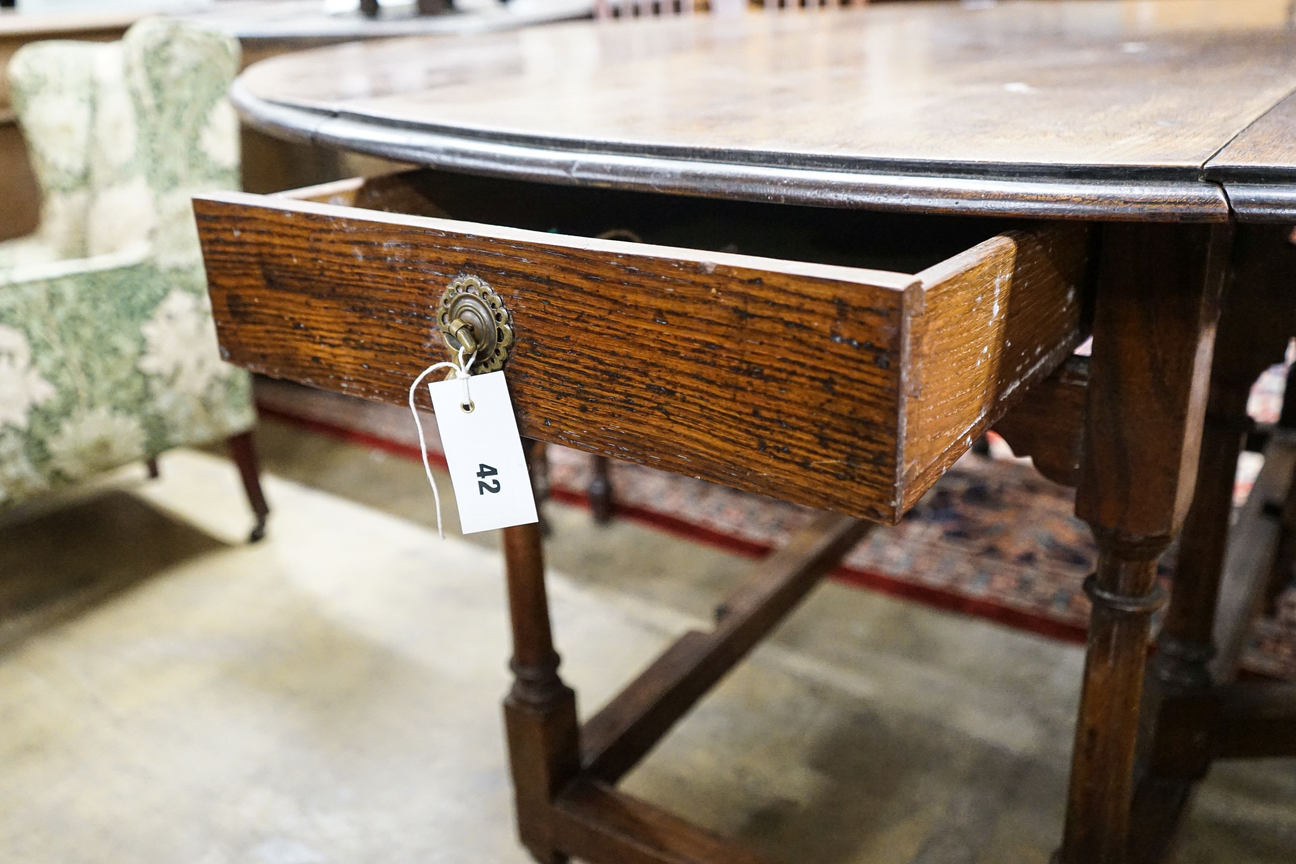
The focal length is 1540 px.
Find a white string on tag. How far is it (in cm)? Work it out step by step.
Location: (417, 423)
Opposite edges: (437, 532), (460, 347)
Size in pixels = √((460 − 437)² + (532 − 347)²) = 186 px
True size ≈ 9.3 cm
Depth = focal length × true size ÷ size in pixels = 1540 × 9.3 ÷ 186 = 77.0 cm
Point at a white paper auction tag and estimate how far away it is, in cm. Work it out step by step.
Location: (484, 453)
Opposite edges: (460, 380), (503, 527)
Size in pixels = √((503 − 460)² + (527 − 380)²) = 153 px
True size ≈ 7.8 cm
Depth = focal length × true size ÷ size in pixels = 1540 × 7.8 ÷ 153 = 78.5 cm
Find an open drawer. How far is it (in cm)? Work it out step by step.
Location: (668, 320)
Opposite edges: (208, 268), (1063, 359)
Size in pixels = √((1063 − 208)² + (359 − 268)²) = 860 px
True size ≈ 40.7 cm
Depth = focal length × true size ÷ size in pixels = 1540 × 40.7 ÷ 860 = 72.9 cm
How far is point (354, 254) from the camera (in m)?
0.792
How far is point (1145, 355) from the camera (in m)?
0.796
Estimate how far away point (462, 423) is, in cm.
77.5
